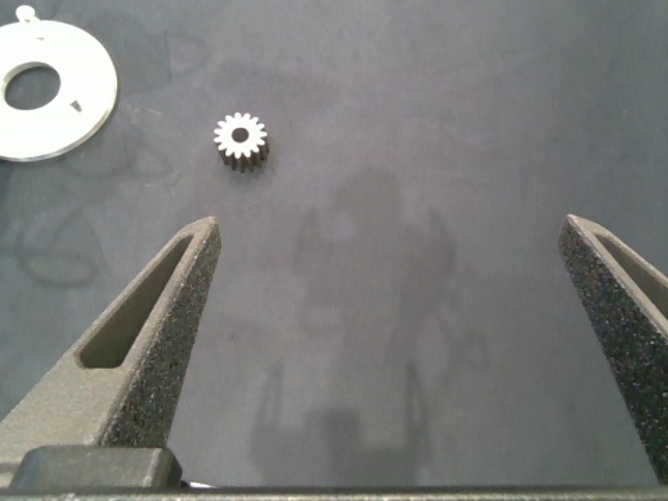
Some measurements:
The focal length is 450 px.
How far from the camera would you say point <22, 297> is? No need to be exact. 35 cm
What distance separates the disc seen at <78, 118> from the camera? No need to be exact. 39 cm
